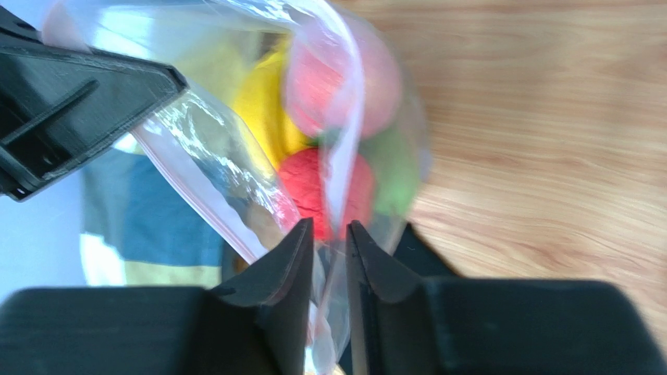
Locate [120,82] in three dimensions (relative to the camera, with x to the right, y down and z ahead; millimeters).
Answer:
(-94, -47, 149)

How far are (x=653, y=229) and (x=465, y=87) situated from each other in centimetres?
19.9

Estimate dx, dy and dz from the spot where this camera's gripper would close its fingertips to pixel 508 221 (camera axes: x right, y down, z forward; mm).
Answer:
(180, 18, 184)

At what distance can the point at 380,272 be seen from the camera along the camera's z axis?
8.7cm

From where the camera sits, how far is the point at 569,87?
295mm

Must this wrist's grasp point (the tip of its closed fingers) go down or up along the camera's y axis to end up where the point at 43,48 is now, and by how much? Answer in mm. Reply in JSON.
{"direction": "up", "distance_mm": 76}

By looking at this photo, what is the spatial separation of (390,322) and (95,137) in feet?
0.557

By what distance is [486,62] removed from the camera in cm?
33.2

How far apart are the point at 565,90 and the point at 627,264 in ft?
0.521

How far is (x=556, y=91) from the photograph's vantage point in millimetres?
300

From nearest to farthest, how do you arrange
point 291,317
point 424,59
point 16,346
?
point 16,346 < point 291,317 < point 424,59

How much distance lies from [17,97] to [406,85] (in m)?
0.333

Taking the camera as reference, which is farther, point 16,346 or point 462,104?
point 462,104

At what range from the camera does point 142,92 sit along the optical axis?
0.152 meters

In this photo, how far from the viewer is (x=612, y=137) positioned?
28.1 cm

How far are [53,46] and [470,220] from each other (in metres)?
0.356

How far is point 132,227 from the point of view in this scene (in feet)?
1.582

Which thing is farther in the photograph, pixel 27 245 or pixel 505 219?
pixel 27 245

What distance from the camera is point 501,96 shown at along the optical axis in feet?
1.074

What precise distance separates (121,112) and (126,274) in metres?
0.435

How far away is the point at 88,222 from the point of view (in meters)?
0.540

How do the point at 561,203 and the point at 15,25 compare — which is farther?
the point at 561,203

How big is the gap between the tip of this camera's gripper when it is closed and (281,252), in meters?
0.048

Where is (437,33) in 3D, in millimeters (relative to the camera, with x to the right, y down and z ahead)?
(116, -164, 358)

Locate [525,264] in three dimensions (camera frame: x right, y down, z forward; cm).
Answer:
(19.4, 7.7, 32.9)

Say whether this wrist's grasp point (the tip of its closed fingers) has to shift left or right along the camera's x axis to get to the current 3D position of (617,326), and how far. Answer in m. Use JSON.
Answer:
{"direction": "right", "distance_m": 0.027}

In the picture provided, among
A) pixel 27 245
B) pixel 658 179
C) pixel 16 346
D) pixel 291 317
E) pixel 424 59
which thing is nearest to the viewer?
pixel 16 346
